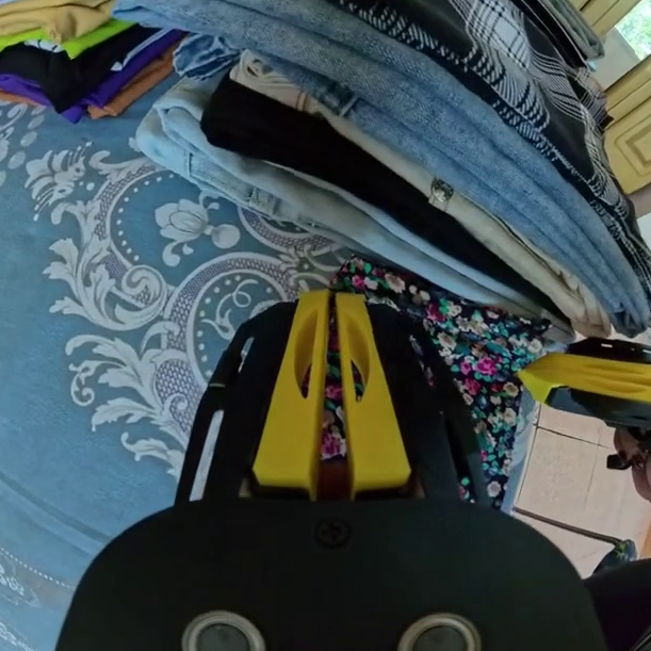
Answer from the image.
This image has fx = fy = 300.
the point at (96, 272) distance to camera (m) = 0.157
the point at (352, 241) distance to camera (m) = 0.197
the point at (195, 395) distance to camera (m) = 0.165
the point at (272, 258) distance to camera (m) = 0.190
the point at (104, 112) distance to camera (m) = 0.159
the point at (504, 234) distance to camera (m) = 0.146
